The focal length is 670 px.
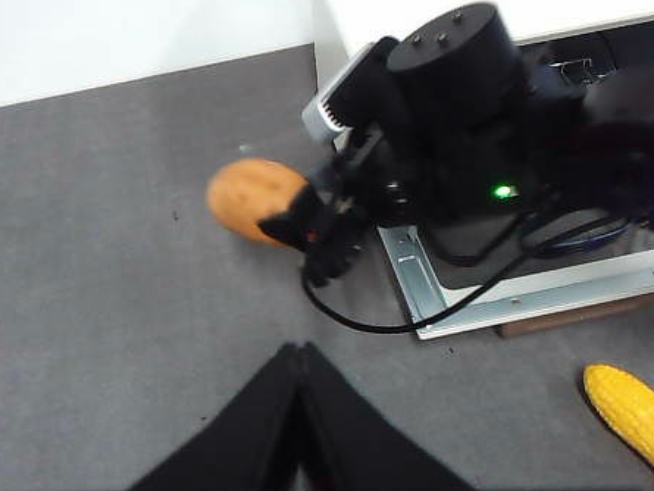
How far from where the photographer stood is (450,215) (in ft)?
1.257

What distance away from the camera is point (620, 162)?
1.064 feet

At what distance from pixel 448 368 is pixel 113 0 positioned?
589mm

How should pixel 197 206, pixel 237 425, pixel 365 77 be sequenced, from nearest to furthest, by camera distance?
pixel 237 425 → pixel 365 77 → pixel 197 206

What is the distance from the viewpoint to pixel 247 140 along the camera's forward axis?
783 millimetres

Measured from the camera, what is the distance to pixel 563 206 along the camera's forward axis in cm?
35.6

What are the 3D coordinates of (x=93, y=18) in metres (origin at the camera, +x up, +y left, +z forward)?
(0.281, 0.289, 0.811)

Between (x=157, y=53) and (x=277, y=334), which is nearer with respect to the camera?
(x=277, y=334)

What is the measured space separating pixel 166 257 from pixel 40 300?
12.7cm

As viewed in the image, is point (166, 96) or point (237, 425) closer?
point (237, 425)

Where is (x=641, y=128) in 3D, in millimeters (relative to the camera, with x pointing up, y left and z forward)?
(53, -141, 308)

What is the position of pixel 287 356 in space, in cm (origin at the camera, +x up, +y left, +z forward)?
(-2.1, 0.8, 12.6)

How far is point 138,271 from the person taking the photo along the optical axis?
26.01 inches

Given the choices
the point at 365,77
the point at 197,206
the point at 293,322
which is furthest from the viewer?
the point at 197,206

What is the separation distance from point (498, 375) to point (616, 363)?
0.095 meters

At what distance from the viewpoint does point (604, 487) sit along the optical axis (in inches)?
19.56

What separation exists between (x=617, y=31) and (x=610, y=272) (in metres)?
0.256

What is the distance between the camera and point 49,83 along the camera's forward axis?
0.858 meters

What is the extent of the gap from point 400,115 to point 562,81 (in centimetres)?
8.1

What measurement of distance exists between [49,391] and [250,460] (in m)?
0.551

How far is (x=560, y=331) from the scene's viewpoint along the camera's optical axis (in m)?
0.586

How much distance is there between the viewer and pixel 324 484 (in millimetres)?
94

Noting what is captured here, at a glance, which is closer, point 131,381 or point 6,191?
point 131,381
